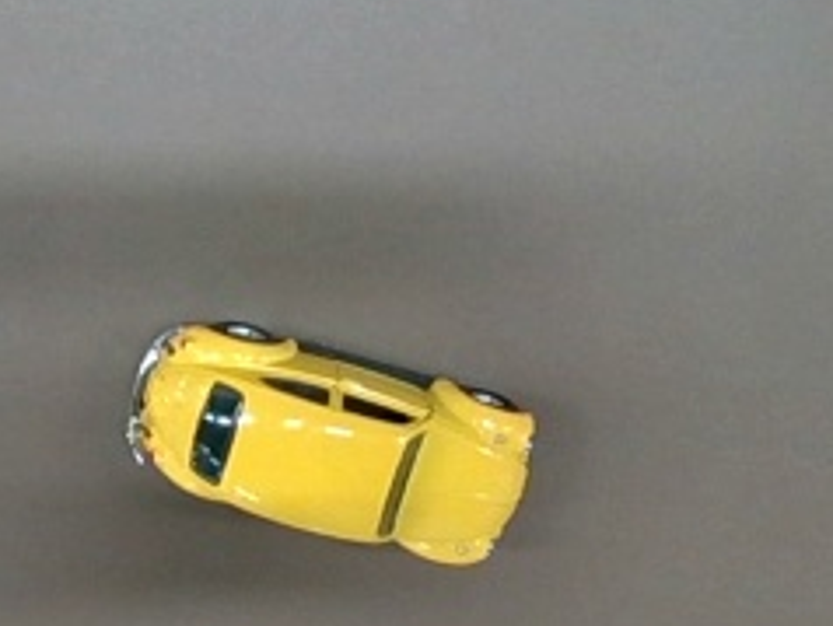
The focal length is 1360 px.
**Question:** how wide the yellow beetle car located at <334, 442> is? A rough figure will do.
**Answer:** Width-wise, the yellow beetle car located at <334, 442> comes in at 5 cm.

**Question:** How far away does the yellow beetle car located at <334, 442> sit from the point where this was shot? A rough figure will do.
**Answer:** The depth of the yellow beetle car located at <334, 442> is 34 cm.

